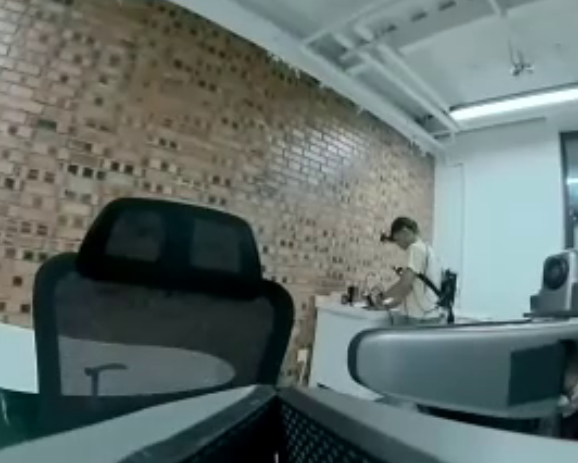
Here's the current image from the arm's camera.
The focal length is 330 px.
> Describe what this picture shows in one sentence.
A black mesh-backed chair stands in front of a patterned brick wall, while a person in a cap and light shirt works at a white counter in the background and a grey, rounded piece of equipment sits at the right.
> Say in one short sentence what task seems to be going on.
A person seems to be handling small items on a counter, though the exact task isn't clear.
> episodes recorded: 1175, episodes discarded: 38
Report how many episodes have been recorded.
1175 episodes have been recorded.
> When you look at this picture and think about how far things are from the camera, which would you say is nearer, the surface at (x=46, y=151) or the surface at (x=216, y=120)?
surface at (x=46, y=151)
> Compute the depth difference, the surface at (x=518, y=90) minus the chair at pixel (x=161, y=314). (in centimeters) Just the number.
195
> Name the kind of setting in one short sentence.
It is an indoor room that looks like an office or workshop.
